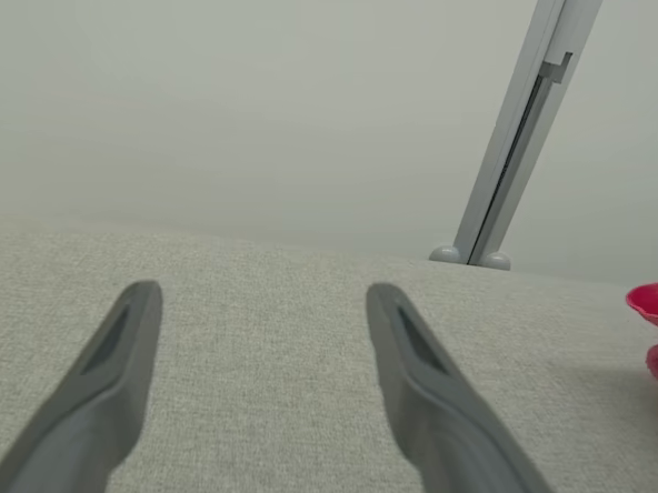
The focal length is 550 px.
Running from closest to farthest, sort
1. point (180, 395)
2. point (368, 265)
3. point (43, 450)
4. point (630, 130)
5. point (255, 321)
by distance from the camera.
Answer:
point (43, 450)
point (180, 395)
point (255, 321)
point (368, 265)
point (630, 130)

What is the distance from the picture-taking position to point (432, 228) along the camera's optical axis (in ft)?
2.431

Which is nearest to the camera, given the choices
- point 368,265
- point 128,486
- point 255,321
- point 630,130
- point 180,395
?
point 128,486

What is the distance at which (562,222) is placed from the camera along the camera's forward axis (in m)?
0.751

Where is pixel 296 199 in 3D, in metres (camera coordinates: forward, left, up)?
(0.709, 0.043, 0.063)

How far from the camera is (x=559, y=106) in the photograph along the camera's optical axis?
67.8cm

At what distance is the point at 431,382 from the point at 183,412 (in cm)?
18.6

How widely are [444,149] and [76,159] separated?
460mm

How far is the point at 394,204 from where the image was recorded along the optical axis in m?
0.722

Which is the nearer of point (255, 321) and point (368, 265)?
point (255, 321)

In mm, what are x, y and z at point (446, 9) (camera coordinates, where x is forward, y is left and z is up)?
(616, -128, 262)

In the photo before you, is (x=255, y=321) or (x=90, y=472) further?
(x=255, y=321)

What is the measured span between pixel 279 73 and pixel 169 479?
1.700 feet

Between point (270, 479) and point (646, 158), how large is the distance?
68.0 centimetres

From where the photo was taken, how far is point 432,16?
0.619 m

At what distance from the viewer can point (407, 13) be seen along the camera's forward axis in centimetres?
61.5

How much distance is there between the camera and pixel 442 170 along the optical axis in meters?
0.704

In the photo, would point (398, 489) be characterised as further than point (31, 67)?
No

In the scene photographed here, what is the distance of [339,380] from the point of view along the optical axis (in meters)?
0.276

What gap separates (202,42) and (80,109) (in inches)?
6.74

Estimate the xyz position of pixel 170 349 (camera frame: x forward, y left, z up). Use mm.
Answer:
(275, 81, -53)

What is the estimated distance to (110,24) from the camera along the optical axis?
1.964 feet

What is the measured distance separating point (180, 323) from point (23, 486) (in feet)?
0.791
